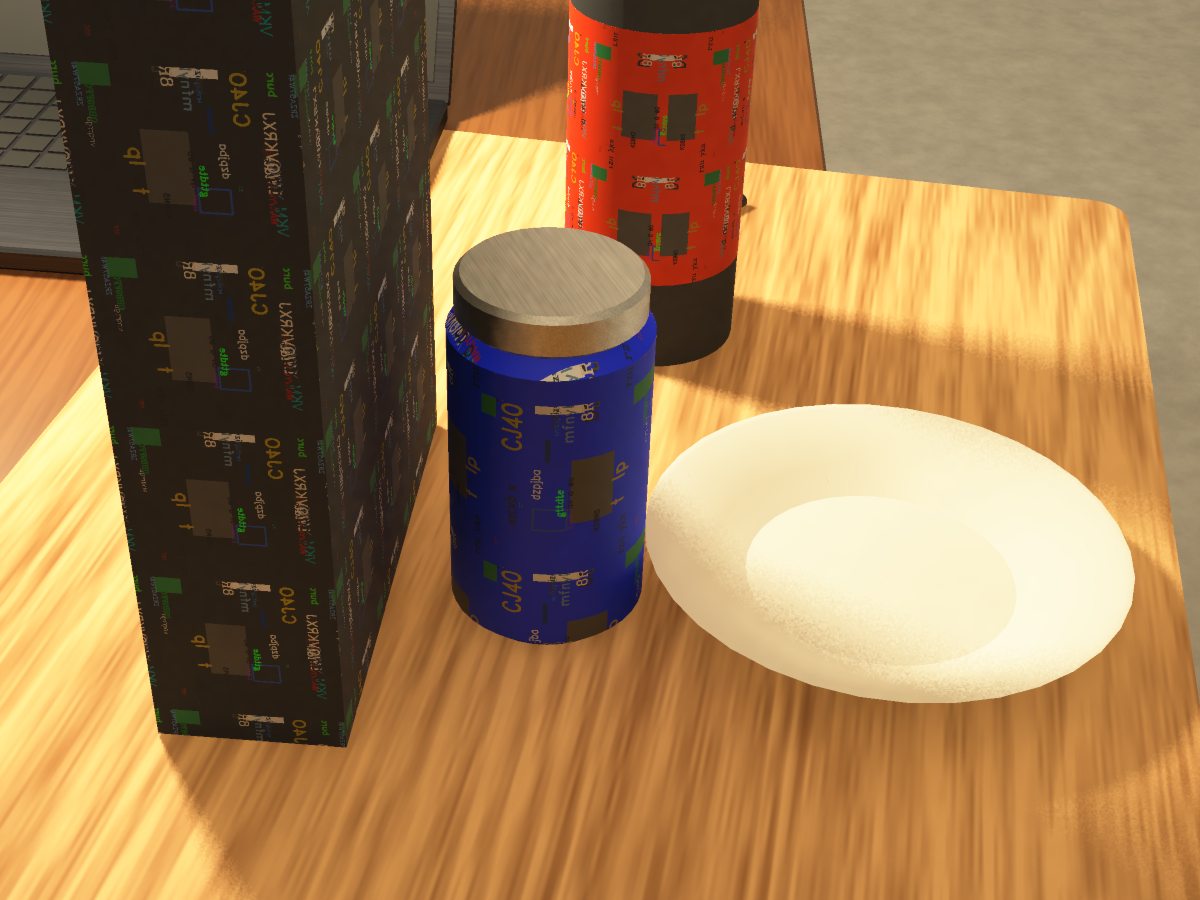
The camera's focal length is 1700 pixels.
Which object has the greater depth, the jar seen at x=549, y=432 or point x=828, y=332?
point x=828, y=332
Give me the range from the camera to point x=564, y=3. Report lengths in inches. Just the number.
43.4
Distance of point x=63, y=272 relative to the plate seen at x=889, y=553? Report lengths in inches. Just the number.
16.1
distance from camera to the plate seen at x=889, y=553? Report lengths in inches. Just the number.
24.7
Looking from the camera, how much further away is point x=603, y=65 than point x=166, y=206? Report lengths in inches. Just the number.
9.2
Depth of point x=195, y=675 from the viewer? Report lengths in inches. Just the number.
20.8
